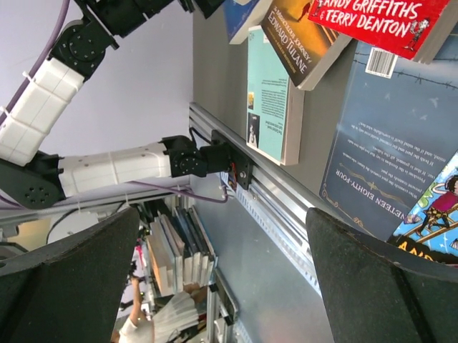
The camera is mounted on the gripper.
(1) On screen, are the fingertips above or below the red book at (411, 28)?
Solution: In the image, the fingertips are below the red book at (411, 28).
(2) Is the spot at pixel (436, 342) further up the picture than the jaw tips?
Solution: No.
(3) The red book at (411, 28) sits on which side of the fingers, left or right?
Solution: Should be right.
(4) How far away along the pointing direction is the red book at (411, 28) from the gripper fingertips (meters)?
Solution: 0.13 meters more.
